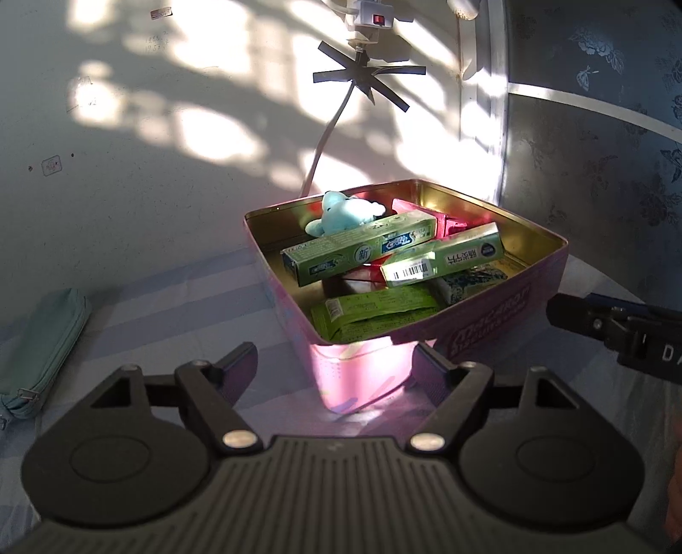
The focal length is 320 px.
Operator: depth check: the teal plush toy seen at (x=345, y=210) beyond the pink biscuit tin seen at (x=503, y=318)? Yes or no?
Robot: Yes
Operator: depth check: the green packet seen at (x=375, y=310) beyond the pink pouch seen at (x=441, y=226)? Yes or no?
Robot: No
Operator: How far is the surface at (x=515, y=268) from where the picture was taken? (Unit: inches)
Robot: 14.6 inches
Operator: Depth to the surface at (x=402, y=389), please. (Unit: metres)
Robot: 0.236 metres
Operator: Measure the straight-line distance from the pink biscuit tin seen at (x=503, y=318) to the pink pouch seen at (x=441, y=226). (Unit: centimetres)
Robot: 17.6 centimetres
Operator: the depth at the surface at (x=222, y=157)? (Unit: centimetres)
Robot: 42.9 centimetres
